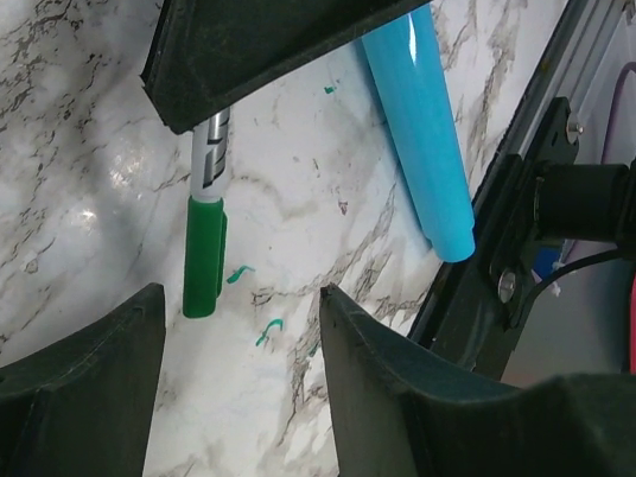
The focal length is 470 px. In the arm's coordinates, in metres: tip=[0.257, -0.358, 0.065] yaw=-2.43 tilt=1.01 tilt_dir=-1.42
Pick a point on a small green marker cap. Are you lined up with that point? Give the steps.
Small green marker cap: at (207, 220)
Where the gripper would land if it went straight down: (227, 291)
Gap right in the picture ≈ -0.012 m
Gap up in the picture ≈ 0.025 m
Picture right, in the arm's axes = (cos(yaw), sin(yaw)) = (cos(-2.43), sin(-2.43)) = (-0.757, -0.653)
Picture up, in the arm's axes = (-sin(yaw), cos(yaw)) = (0.653, -0.757)
Move = gap right × picture right + gap up × picture up = -0.012 × (-0.757, -0.653) + 0.025 × (0.653, -0.757) = (0.025, -0.011) m
Goal = tip + move = (0.257, -0.358) + (0.025, -0.011) = (0.282, -0.369) m
Distance to move = √(0.025² + (-0.011)²) = 0.027 m
Lined up (within 0.02 m)? 0.027 ≥ 0.02, so no
